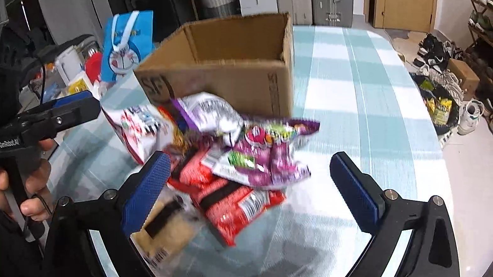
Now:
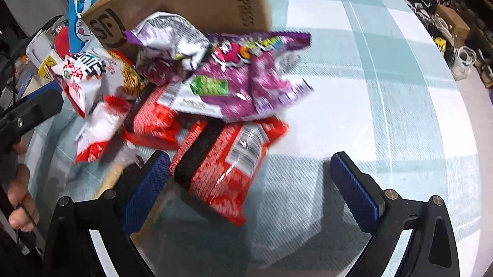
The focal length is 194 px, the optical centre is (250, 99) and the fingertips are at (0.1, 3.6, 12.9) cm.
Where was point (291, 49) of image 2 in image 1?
[304, 134]
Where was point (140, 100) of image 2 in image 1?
[186, 158]
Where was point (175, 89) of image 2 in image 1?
[215, 155]
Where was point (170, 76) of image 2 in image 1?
[212, 144]
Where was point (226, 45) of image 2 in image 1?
[256, 130]
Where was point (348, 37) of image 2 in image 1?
[353, 120]
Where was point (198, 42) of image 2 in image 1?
[235, 121]
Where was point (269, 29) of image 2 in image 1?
[290, 117]
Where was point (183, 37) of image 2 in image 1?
[224, 117]
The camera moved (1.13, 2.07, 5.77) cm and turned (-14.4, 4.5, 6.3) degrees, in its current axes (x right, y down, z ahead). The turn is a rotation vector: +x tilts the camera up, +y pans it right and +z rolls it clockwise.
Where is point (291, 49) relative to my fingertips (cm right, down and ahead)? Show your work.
Match in image 1: (304, 134)
Lens distortion: too large to triangulate
Estimated depth: about 14.1 cm
Right of the camera: about 3.1 cm
Down from the camera: about -3.9 cm
From the fingertips = (right, down, depth) - fingertips = (3.1, -3.9, 14.1) - (0.1, 3.6, 12.9) = (3.0, -7.5, 1.2) cm
Is that point where the fingertips would close? no
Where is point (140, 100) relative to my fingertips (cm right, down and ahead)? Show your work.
Match in image 1: (186, 158)
Lens distortion: too large to triangulate
Estimated depth: about 14.5 cm
Right of the camera: about -9.2 cm
Down from the camera: about 0.1 cm
From the fingertips = (right, down, depth) - fingertips = (-9.2, 0.1, 14.5) - (0.1, 3.6, 12.9) = (-9.3, -3.5, 1.6) cm
Is that point where the fingertips would close? no
